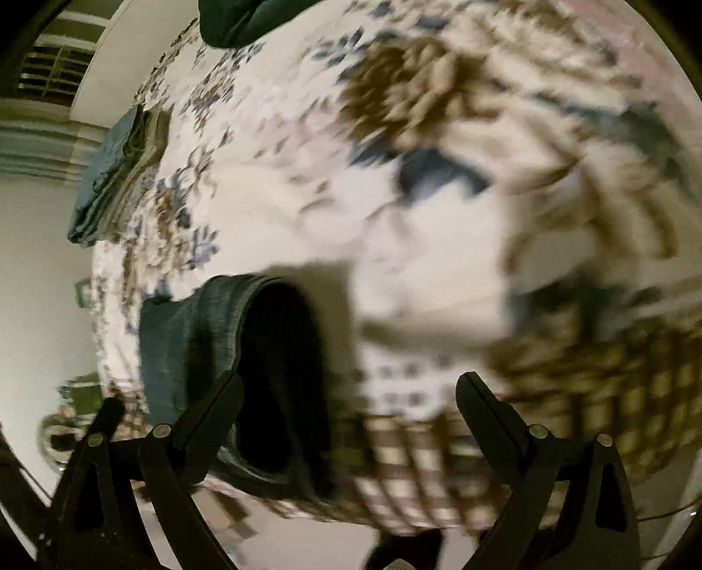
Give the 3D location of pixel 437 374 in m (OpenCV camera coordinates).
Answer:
(0.054, 0.049, 0.154)

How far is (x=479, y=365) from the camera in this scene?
5.54 inches

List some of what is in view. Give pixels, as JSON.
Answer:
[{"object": "jeans", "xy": [184, 333]}]

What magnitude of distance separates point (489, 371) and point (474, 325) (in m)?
0.030

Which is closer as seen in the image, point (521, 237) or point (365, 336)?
point (521, 237)

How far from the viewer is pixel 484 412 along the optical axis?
0.080m

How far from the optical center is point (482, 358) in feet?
0.459

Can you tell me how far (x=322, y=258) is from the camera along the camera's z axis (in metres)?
0.198

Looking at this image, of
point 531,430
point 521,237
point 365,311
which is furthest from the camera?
point 365,311

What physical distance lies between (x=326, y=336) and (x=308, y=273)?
1.96 inches

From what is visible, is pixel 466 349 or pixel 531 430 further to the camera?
pixel 466 349

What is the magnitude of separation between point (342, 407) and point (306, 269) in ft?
0.355

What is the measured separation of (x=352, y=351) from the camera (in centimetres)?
18.4

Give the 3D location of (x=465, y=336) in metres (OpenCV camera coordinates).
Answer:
(0.068, 0.024, 0.146)

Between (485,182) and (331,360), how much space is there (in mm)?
160

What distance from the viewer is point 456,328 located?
14.9 centimetres

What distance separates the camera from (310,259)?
8.01 inches

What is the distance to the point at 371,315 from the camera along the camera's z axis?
0.177m
